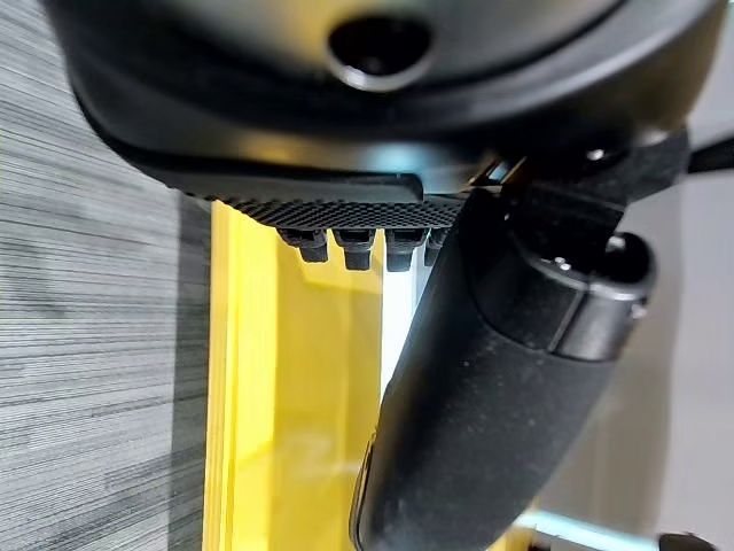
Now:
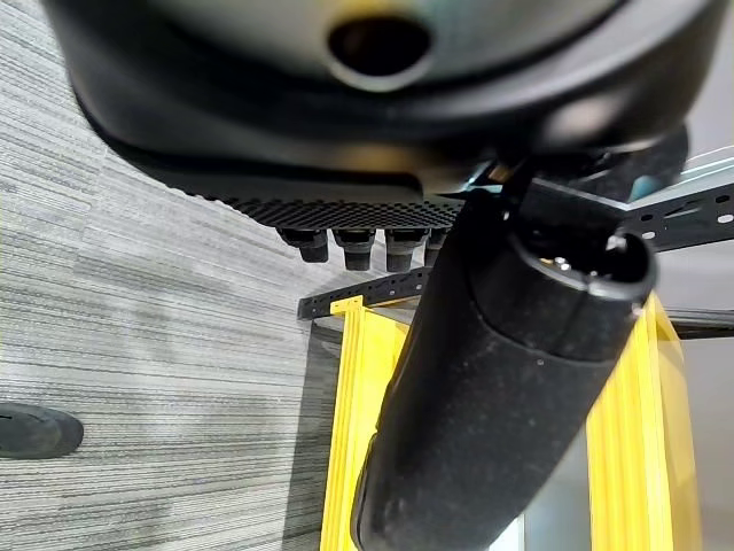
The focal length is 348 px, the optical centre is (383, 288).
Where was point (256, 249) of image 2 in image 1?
hidden
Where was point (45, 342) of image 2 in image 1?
out of view
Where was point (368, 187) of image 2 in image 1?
on the gripper
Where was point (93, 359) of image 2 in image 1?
out of view
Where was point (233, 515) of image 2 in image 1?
[99, 379]
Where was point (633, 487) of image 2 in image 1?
hidden
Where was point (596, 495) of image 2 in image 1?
hidden
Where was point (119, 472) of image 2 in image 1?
out of view
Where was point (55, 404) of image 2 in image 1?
out of view
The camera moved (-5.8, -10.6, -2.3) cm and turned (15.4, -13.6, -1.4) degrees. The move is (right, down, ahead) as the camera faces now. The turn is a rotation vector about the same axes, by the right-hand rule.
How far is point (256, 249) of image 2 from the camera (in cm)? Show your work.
In image 1: hidden, so can't triangulate
Estimated depth ≈ 67.8 cm
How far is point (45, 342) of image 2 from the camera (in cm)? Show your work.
In image 1: out of view, so can't triangulate
Estimated depth ≈ 46.8 cm
